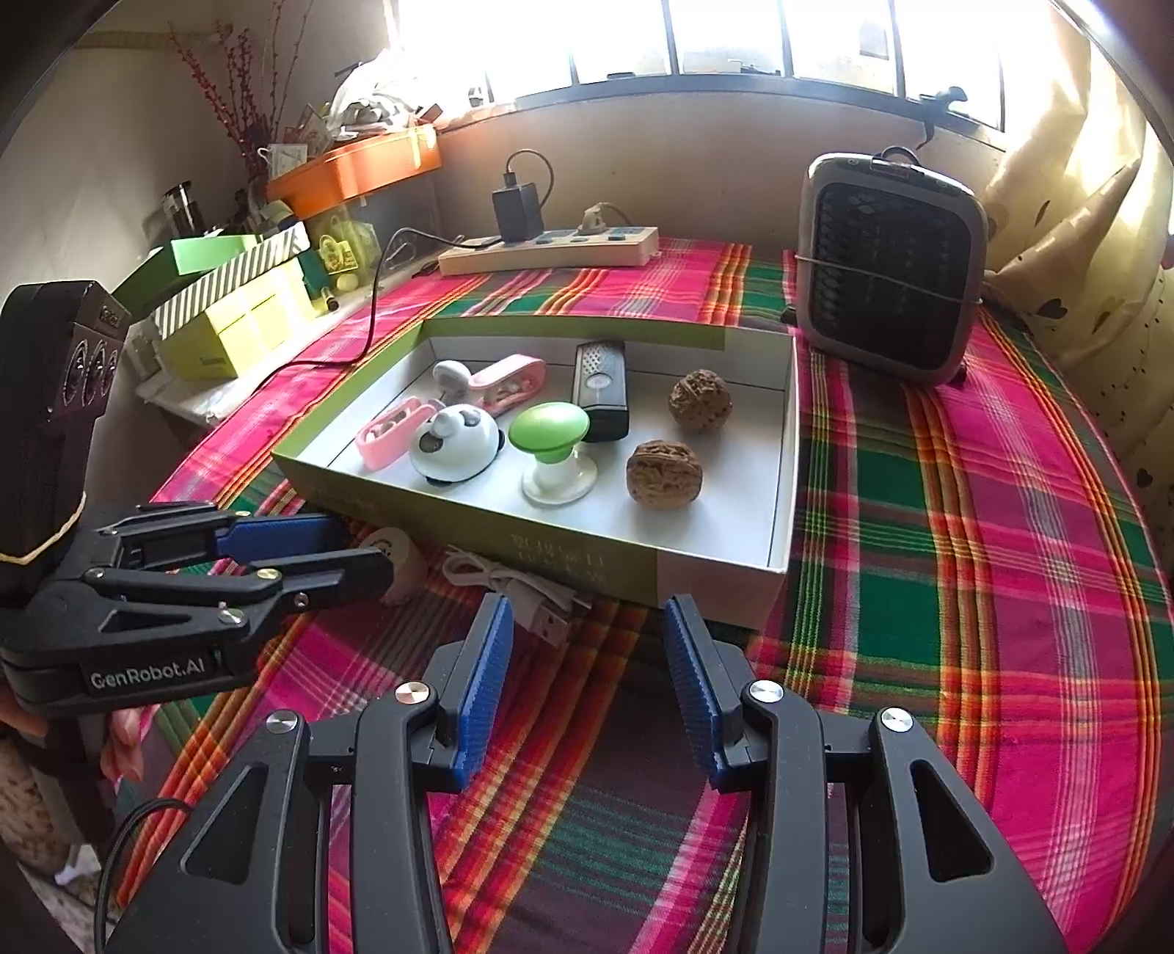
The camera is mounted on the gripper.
If this photo were printed on thin paper and held up to a light, would the power strip at (621, 246) look to the left or right of the pink clip at (385, 439) when seen from the front?
Right
Splitting the picture with one vertical line so the pink clip at (385, 439) and the power strip at (621, 246) land on different sides, which side gets the power strip at (621, 246): right or left?
Right
Pushed sideways the short way to the frame's border, which border does the orange tray at (360, 166) hit, left or right?
Left
To get the orange tray at (360, 166) more centred, should the arm rotate the camera a bit right?
No
